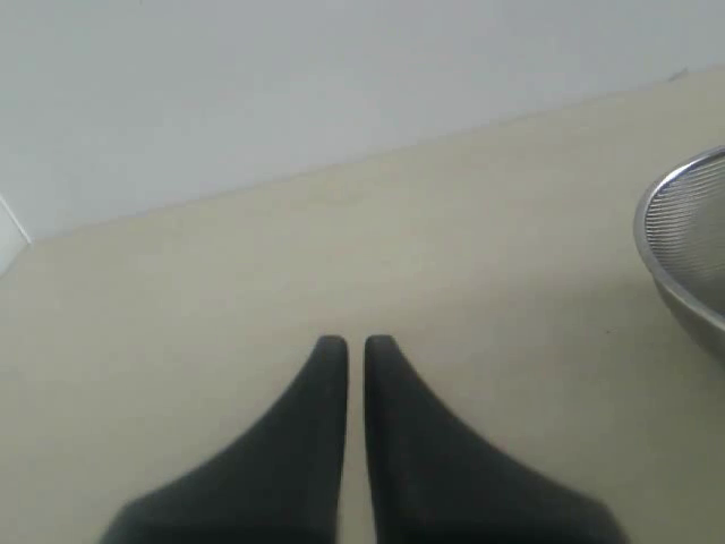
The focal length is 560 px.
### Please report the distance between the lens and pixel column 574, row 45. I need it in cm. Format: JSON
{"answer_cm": 65.7}

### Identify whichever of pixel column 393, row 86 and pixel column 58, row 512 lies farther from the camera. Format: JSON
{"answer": "pixel column 393, row 86"}

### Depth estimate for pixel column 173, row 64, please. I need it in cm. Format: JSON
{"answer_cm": 64.7}

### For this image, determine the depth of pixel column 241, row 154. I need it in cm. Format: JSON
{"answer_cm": 71.5}

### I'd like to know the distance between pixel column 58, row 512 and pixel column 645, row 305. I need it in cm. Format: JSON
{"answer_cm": 40.6}

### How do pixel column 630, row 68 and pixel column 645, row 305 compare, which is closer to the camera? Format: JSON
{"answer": "pixel column 645, row 305"}

